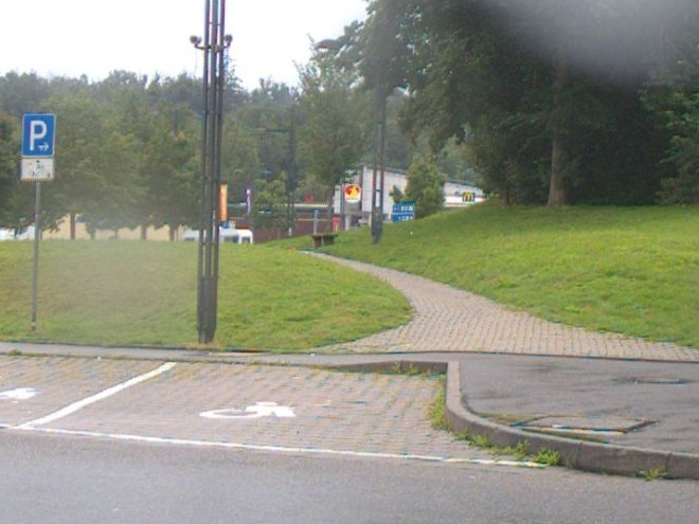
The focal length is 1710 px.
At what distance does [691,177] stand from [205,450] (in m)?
32.5

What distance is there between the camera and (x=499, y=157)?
53811 millimetres

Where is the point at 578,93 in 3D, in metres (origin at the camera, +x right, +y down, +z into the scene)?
(6.15, -4.30, 45.84)

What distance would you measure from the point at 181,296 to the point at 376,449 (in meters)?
14.3

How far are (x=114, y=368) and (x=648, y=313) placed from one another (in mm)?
9259

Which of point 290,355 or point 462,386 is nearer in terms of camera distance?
point 462,386

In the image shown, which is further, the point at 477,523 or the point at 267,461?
the point at 267,461

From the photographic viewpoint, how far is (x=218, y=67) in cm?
2335

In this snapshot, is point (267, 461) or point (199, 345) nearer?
point (267, 461)

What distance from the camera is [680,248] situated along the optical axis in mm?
31060

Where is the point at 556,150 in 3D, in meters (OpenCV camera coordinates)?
(5.66, -2.90, 46.57)

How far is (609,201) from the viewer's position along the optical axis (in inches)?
1960

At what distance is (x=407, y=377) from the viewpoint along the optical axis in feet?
61.0

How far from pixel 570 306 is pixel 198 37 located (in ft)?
23.3

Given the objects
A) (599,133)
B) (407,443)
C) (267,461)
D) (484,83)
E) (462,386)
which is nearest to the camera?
(267,461)

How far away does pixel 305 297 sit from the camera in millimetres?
26156

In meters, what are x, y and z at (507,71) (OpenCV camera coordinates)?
(5.01, -5.72, 53.89)

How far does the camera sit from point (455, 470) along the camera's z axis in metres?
11.5

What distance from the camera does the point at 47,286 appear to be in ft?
94.9

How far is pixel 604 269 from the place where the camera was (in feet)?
97.5

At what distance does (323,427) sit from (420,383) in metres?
3.73

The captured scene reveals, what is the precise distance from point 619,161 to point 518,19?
6573mm

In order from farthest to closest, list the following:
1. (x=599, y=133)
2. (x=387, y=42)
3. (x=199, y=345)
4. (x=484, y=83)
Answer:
(x=484, y=83) → (x=599, y=133) → (x=387, y=42) → (x=199, y=345)
